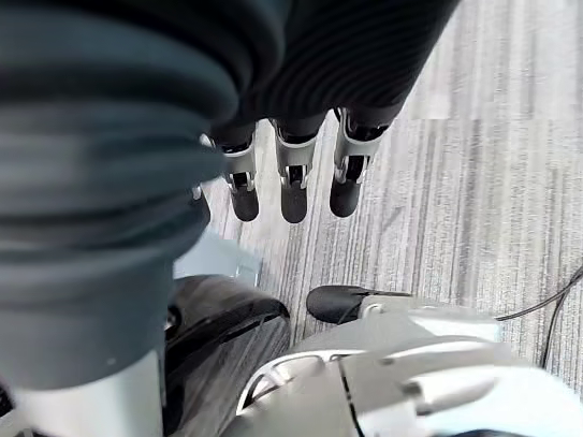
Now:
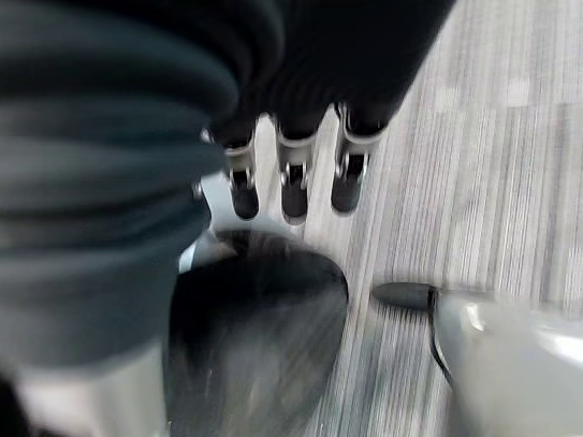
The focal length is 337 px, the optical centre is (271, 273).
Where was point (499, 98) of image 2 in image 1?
[423, 109]
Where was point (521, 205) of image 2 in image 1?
[439, 213]
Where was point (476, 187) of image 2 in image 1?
[402, 195]
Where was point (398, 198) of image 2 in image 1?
hidden
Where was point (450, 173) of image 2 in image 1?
[379, 181]
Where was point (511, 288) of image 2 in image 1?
[431, 289]
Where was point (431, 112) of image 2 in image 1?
hidden
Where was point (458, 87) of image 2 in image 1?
hidden
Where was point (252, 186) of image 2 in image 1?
on the gripper
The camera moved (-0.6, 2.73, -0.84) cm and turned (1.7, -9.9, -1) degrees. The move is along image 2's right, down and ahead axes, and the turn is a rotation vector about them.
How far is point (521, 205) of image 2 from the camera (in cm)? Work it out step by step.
Same point in image 1: (439, 213)
Lens distortion: small
Without the rotation = (439, 213) rotated by (-1.7, 9.9, 1) degrees = (519, 221)
Shift in y = 221 - 205 = 16 px
Pixels from centre = 221 - 273 = -52 px
Depth = (focal length * move down - pixels from centre * move ahead) / shift = (337 * 2.73 - (-52) * (-0.84)) / 16 = (920.01 - 43.68) / 16 = 876.33 / 16 = 54.8 cm
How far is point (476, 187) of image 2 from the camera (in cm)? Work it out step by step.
Same point in image 1: (402, 195)
Lens distortion: small
Without the rotation = (402, 195) rotated by (-1.7, 9.9, 1) degrees = (475, 202)
Shift in y = 202 - 187 = 15 px
Pixels from centre = 202 - 273 = -71 px
Depth = (focal length * move down - pixels from centre * move ahead) / shift = (337 * 2.73 - (-71) * (-0.84)) / 15 = (920.01 - 59.64) / 15 = 860.37 / 15 = 57.4 cm
